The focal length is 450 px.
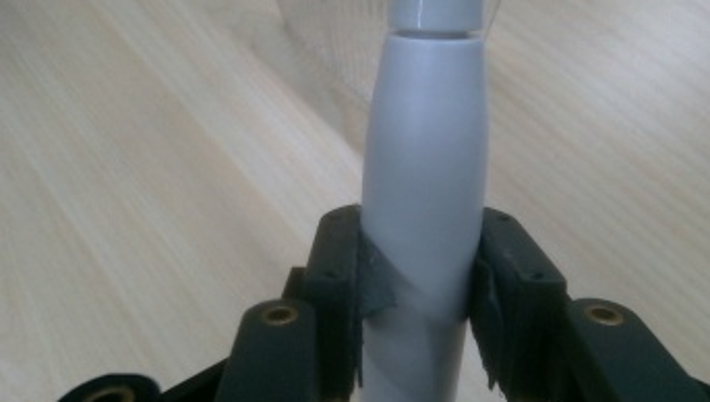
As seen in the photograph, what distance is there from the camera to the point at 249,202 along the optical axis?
22.9 cm

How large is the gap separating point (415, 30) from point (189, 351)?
0.18m

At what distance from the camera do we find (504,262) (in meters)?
0.08

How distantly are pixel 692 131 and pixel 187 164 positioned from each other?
0.27m

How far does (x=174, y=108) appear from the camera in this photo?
256mm

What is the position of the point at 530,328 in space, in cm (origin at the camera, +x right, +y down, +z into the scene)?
(2.9, 2.1, 7.2)

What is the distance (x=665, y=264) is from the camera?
20.8 centimetres

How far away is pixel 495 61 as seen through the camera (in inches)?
10.39

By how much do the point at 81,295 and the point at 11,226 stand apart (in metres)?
0.06

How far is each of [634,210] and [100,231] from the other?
26.7 centimetres

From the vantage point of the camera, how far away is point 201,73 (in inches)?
10.49

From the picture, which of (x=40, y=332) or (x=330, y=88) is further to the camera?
(x=330, y=88)

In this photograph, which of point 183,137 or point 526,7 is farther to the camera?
point 526,7

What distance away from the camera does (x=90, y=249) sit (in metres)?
0.22

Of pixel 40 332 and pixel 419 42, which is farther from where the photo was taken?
pixel 40 332

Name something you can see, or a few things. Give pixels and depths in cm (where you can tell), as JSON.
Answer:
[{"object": "clear container", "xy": [334, 25]}, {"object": "toothbrush", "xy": [427, 158], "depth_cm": 7.8}]

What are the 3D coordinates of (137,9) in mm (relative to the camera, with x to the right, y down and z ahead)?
(-137, -121, 290)

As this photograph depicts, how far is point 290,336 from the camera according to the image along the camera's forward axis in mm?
64
